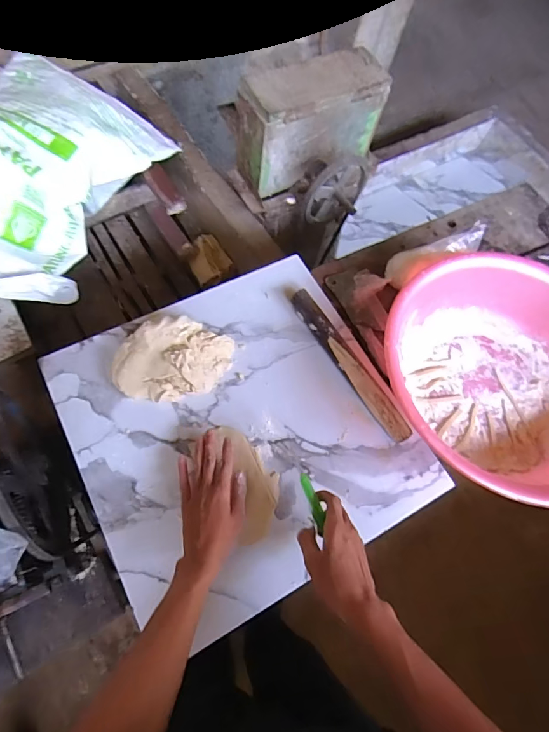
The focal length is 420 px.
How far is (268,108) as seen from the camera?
89.6cm

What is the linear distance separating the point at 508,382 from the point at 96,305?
1.014m

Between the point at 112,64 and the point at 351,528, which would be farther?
the point at 112,64

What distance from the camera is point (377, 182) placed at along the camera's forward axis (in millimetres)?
2063

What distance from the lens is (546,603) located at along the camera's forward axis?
1650 millimetres

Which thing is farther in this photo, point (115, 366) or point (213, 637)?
point (115, 366)

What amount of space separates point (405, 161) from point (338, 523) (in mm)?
2062

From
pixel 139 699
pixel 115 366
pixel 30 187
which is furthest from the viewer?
pixel 30 187

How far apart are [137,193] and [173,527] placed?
928mm

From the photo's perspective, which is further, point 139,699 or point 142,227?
point 142,227

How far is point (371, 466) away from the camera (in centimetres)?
67.0

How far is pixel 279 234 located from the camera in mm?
1176

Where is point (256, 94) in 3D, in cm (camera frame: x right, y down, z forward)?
(-3.9, -59.1, 91.0)

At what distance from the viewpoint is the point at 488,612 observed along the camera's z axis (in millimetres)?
1661

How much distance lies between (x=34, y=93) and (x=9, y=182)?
0.881 ft

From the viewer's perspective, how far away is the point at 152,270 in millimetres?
1238

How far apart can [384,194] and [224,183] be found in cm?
120.1

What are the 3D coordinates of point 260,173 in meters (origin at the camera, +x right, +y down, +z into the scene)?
(-0.033, -0.469, 1.018)

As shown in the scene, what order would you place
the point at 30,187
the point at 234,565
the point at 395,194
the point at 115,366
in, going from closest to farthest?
the point at 234,565 < the point at 115,366 < the point at 30,187 < the point at 395,194

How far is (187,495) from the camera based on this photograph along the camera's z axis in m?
0.587

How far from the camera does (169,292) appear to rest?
121.5 cm

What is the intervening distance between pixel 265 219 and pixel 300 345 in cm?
53.4

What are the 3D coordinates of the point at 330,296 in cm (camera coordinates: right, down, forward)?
(10.7, -13.3, 79.8)
